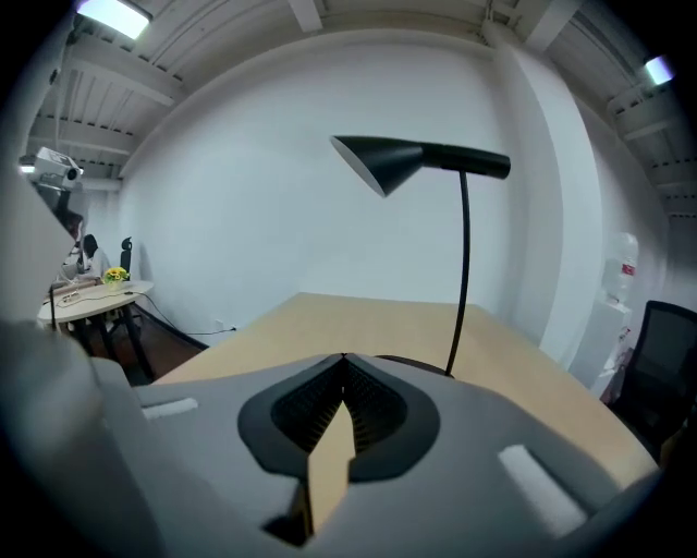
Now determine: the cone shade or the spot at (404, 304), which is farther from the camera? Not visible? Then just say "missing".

the spot at (404, 304)

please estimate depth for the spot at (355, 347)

40.6 cm

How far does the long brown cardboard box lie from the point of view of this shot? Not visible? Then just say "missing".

missing

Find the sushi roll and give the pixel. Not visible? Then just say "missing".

missing

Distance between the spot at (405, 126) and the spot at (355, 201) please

46.5 cm

